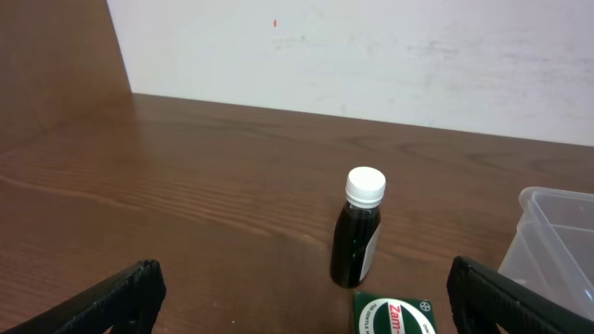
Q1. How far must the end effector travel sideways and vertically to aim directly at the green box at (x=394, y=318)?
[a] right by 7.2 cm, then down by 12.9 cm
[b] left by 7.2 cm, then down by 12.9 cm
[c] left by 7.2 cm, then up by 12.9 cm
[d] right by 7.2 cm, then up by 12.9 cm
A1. a

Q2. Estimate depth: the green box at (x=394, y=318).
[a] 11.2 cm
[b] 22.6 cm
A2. b

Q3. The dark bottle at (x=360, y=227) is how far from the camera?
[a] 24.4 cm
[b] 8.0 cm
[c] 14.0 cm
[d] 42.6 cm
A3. a

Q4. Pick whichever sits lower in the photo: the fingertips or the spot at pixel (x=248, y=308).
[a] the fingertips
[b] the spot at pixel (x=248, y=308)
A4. b

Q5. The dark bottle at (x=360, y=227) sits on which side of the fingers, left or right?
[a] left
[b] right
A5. b

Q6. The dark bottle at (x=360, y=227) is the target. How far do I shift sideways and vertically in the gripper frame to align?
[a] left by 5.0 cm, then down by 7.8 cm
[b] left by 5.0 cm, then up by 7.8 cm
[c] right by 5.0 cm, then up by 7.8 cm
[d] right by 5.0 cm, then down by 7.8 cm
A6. d

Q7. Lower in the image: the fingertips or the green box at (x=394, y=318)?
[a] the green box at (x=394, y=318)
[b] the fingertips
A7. a

